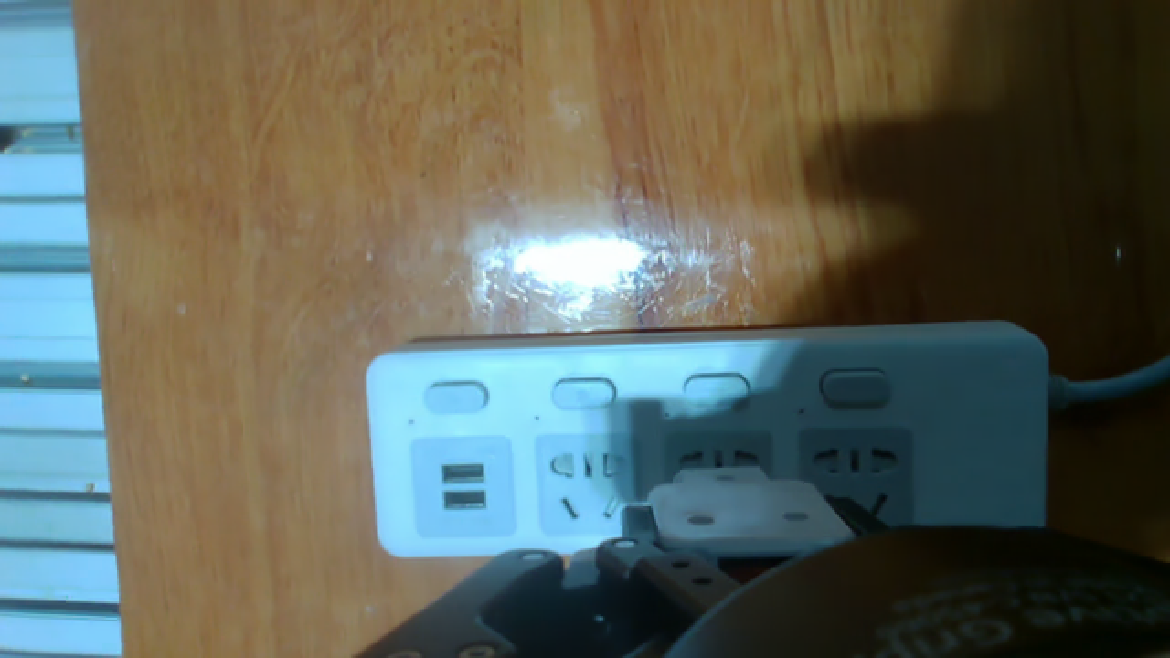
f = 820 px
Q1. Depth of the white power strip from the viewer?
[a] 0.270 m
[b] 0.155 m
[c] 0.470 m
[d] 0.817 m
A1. [a]

